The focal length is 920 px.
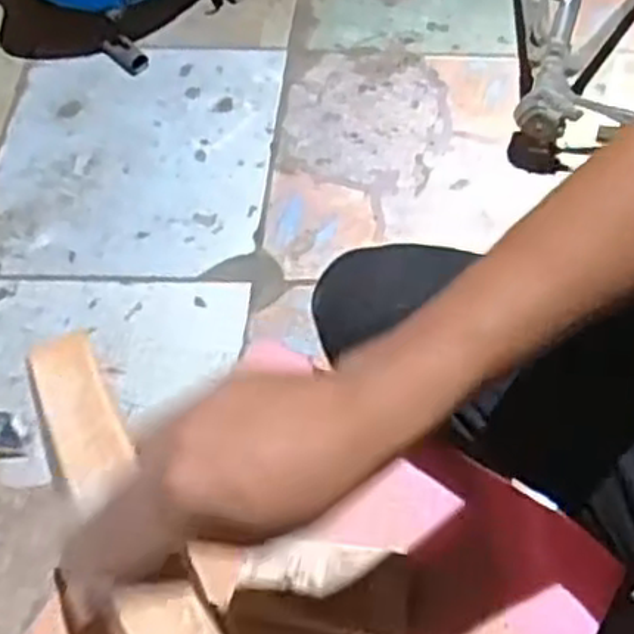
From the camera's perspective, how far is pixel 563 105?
1.151 metres

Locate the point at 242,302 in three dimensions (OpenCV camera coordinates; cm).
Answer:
(-9.4, -2.3, 126.2)

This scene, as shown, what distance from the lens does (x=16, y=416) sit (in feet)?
3.889

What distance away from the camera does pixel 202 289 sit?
1.272m

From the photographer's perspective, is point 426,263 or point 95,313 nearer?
point 426,263

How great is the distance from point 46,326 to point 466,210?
562mm

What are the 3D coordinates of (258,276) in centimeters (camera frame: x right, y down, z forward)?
(-7.4, -5.8, 127.3)

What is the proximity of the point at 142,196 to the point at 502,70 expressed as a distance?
1.813ft

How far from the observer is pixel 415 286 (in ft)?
2.315

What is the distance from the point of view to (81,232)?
1322 millimetres

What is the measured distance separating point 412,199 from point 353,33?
0.332 metres

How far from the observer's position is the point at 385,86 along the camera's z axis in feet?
4.456

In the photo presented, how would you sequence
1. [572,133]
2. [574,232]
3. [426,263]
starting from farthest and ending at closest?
[572,133] → [426,263] → [574,232]

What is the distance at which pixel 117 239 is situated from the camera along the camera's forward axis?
1.315 m

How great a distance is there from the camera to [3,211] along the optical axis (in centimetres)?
135.3

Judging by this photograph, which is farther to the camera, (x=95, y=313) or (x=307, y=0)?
(x=307, y=0)

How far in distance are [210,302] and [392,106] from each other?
0.387m

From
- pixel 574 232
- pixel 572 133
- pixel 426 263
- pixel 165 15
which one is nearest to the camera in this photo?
pixel 574 232

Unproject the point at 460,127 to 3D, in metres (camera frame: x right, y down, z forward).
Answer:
(0.209, -0.278, 1.319)

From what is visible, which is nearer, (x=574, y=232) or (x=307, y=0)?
(x=574, y=232)

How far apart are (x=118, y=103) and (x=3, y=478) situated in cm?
55.7

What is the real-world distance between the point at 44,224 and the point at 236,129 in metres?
0.288

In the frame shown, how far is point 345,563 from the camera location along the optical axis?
0.670m
